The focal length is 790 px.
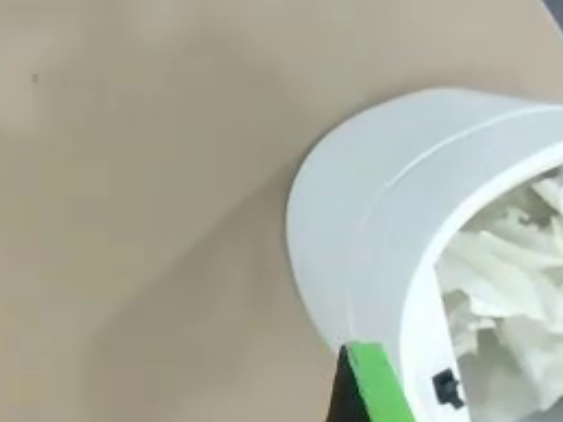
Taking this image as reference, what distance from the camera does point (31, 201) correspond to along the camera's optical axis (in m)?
0.329

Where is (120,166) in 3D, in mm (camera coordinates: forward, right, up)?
(336, -69, 19)

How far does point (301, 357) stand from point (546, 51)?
19.5 cm

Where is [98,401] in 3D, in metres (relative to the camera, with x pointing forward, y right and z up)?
(0.359, -0.084, -0.090)

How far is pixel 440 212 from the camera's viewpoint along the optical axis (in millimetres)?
236

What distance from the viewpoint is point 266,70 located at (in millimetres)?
342

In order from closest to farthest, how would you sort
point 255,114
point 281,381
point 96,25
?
point 96,25
point 255,114
point 281,381

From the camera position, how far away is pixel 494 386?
1.058 feet

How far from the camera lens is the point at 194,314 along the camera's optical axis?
36.1 centimetres

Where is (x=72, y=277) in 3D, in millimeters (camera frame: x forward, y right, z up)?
(341, -92, -30)

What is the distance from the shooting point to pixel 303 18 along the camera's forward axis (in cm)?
34.2

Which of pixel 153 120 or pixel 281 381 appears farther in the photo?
pixel 281 381

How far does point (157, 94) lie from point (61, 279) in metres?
0.092

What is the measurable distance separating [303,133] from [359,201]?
0.075 meters

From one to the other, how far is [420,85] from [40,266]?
0.192 m

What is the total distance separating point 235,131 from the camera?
34.5 centimetres

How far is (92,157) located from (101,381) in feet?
0.348

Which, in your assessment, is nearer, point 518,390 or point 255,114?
point 518,390

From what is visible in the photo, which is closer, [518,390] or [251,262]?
[518,390]

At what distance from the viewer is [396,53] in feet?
1.172

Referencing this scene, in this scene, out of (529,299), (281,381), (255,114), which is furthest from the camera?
(281,381)

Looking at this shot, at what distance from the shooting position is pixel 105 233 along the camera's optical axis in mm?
341

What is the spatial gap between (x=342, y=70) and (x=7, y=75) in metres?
0.147
